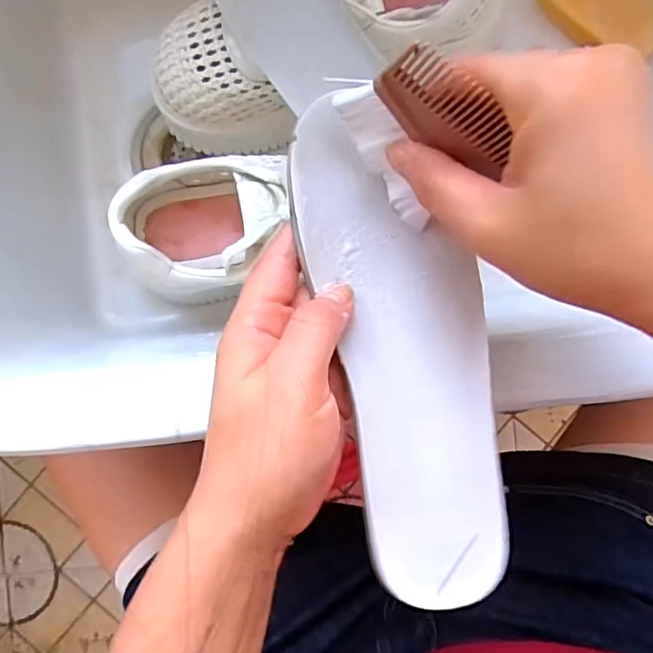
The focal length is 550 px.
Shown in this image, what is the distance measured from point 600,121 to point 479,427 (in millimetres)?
135

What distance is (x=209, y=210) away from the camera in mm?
383

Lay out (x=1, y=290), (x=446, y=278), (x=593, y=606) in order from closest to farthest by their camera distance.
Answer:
1. (x=446, y=278)
2. (x=1, y=290)
3. (x=593, y=606)

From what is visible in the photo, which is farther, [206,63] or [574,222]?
[206,63]

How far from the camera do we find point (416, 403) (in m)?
0.244

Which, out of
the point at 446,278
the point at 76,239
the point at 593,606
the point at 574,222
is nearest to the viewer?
the point at 574,222

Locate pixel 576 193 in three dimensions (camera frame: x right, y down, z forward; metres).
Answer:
(0.074, -0.040, 0.163)

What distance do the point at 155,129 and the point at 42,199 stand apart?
0.109 metres

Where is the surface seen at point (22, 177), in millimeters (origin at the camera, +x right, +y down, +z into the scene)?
(-209, -102, 377)

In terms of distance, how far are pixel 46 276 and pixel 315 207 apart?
0.805 ft

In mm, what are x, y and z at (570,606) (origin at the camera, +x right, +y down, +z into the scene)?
(168, 192, 377)

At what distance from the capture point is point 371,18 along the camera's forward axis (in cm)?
32.6

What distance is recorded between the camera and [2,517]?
37.78 inches

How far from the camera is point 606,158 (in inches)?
6.24

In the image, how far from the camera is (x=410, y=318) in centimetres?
24.6

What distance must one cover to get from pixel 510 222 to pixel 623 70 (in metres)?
0.053

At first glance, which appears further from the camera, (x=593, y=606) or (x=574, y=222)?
(x=593, y=606)

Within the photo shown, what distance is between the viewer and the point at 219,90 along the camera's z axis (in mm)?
367

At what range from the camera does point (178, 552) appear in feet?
0.684

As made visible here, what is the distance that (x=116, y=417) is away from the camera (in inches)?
13.96

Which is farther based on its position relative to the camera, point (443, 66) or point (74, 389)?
point (74, 389)

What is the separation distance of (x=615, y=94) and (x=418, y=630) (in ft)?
1.015

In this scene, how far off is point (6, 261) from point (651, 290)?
14.00 inches
